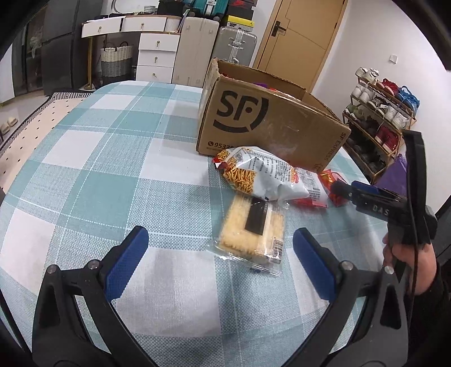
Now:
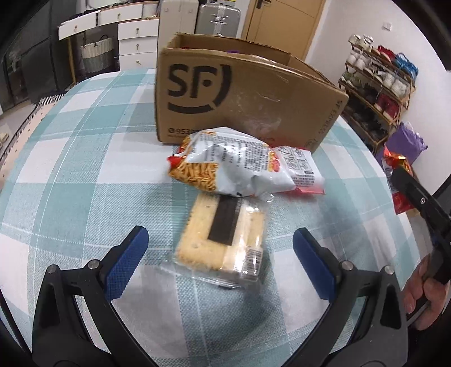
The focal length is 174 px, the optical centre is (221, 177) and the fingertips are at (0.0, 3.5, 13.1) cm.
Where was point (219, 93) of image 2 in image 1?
[256, 119]
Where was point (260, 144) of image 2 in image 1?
[284, 162]
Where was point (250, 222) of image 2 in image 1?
[274, 220]
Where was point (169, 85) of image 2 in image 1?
[219, 106]
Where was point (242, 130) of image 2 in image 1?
[268, 151]
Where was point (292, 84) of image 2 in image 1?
[309, 119]
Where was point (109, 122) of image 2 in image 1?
[146, 127]
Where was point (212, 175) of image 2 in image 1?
[251, 180]
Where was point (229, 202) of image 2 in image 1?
[258, 204]
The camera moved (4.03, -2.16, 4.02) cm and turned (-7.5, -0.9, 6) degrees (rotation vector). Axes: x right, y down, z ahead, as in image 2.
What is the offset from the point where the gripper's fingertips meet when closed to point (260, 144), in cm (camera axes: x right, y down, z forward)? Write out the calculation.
In image 1: (284, 162)
Lens distortion: too large to triangulate
Depth by eye: about 16.1 cm
Right of the camera: about 3.8 cm
Down from the camera: about -3.2 cm
Offset = (right, down, depth) - fingertips = (3.8, -3.2, 16.1) - (0.0, 3.5, 13.1) = (3.8, -6.7, 3.0) cm
Between the fingers? no
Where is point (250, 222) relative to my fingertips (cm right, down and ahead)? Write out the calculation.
In image 1: (274, 220)
Lens distortion: small
Corrected for the turn = (274, 220) rotated by (7.5, 0.9, -6) degrees = (279, 191)
Parallax in y = 191 - 222 = -31 px
Pixels from centre = 191 - 177 = 14 px
Depth = (focal length * move down - pixels from centre * move ahead) / parallax = (174 * (-2.16) - 14 * 4.02) / (-31) = (-375.84 - 56.28) / (-31) = -432.12 / (-31) = 13.9 cm
Right of the camera = (x - centre x) * depth / focal length = (250 - 221) * 13.9 / 174 = 2.3 cm
Down from the camera = (y - centre y) * depth / focal length = (222 - 177) * 13.9 / 174 = 3.6 cm
Offset = (right, down, depth) - fingertips = (2.3, 3.6, 13.9) - (0.0, 3.5, 13.1) = (2.3, 0.1, 0.8) cm
Between the fingers? maybe
